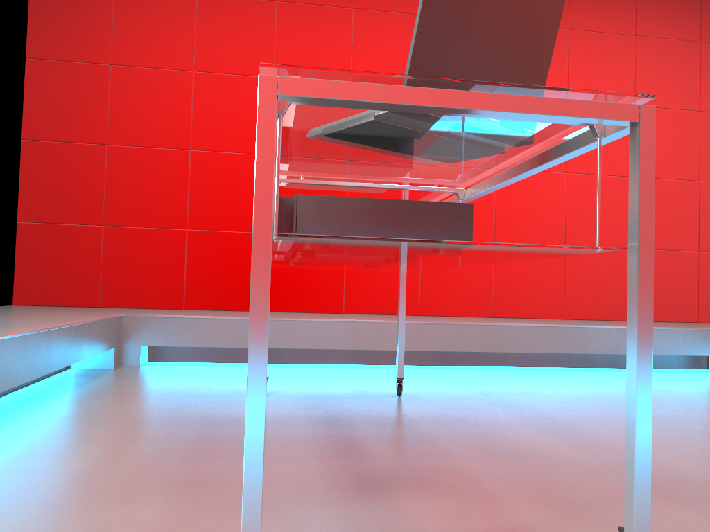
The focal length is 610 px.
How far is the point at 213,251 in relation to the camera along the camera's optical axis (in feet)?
12.6

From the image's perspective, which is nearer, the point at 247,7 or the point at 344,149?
the point at 344,149

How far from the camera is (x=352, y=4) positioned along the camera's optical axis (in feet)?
13.2

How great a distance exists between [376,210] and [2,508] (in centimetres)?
85

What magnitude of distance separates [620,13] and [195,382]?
3.81m

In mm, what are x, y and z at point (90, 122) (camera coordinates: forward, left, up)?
(3768, 1621, 882)

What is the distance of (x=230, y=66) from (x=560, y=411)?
2.91m

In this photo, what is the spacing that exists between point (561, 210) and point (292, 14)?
2.21 meters

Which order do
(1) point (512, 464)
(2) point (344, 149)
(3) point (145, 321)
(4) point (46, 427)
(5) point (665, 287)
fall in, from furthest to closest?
1. (5) point (665, 287)
2. (3) point (145, 321)
3. (4) point (46, 427)
4. (1) point (512, 464)
5. (2) point (344, 149)

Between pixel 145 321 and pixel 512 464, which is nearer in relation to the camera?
pixel 512 464

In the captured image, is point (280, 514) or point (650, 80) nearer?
point (280, 514)

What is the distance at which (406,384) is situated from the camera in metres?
2.68

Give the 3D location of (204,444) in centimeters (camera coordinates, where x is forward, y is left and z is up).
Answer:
(156, 38, -45)

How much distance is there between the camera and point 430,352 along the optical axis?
11.2 ft

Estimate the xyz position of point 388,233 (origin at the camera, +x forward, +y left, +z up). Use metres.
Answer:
(1.12, -0.06, 0.06)

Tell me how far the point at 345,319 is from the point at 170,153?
1.62 meters

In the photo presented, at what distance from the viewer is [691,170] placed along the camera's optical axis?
4335 millimetres

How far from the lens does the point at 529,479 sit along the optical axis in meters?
1.35

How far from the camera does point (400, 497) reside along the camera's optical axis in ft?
3.97

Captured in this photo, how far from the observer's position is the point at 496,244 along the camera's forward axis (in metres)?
0.90

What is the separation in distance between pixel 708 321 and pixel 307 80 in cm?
439

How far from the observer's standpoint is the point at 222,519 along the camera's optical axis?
1.07 meters

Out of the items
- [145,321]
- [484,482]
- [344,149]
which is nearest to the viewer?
[344,149]
